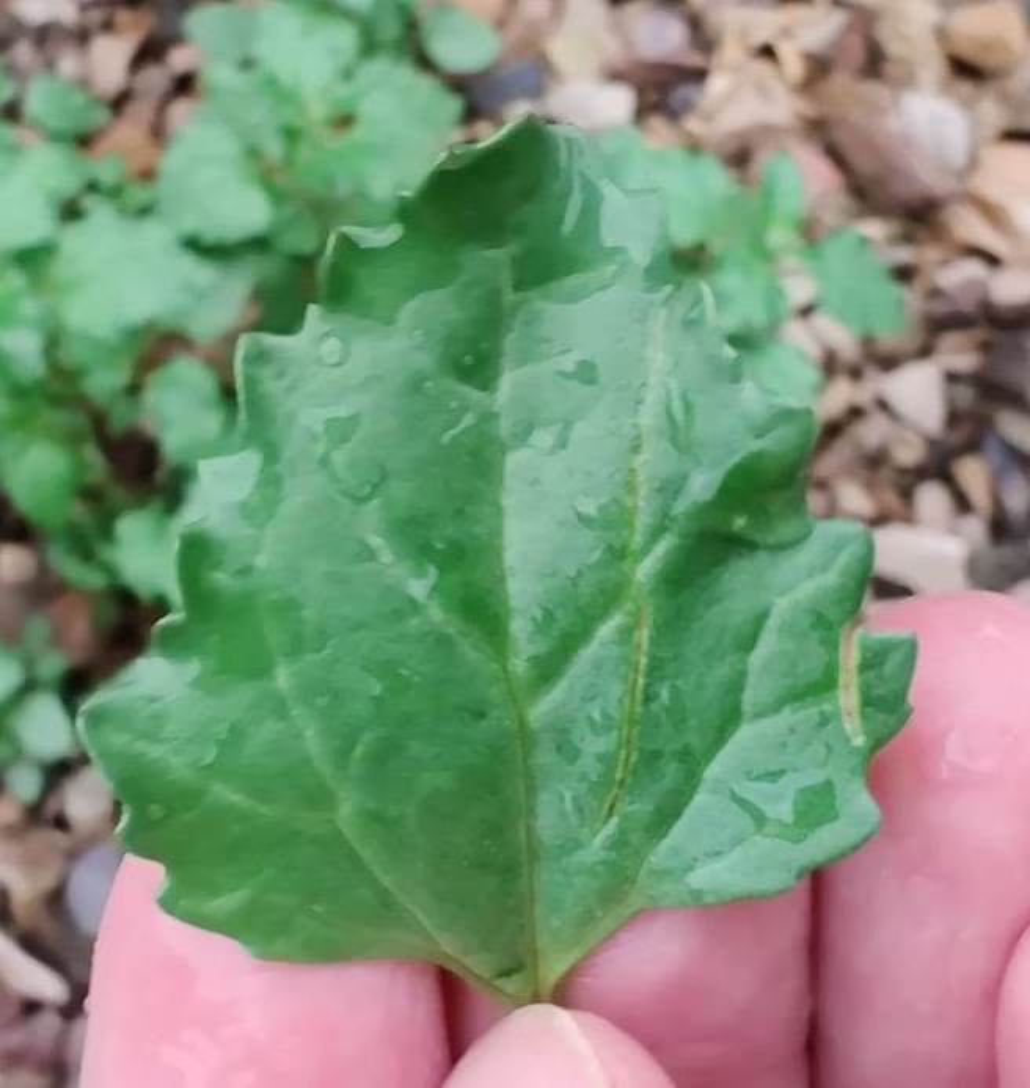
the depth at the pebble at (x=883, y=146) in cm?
42.1cm
